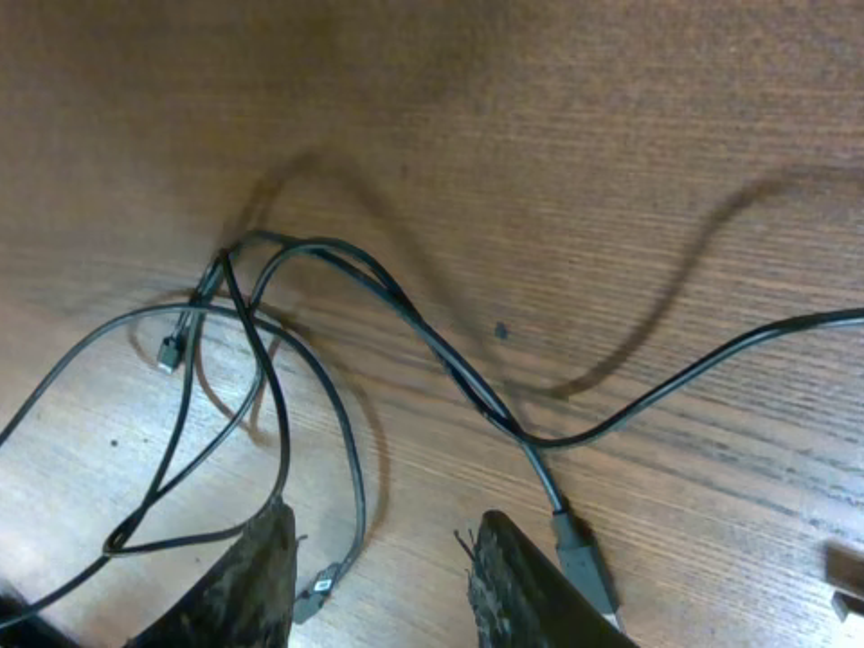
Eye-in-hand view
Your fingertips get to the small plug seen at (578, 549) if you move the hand 0.064 metres right, 0.083 metres down and 0.078 metres forward.
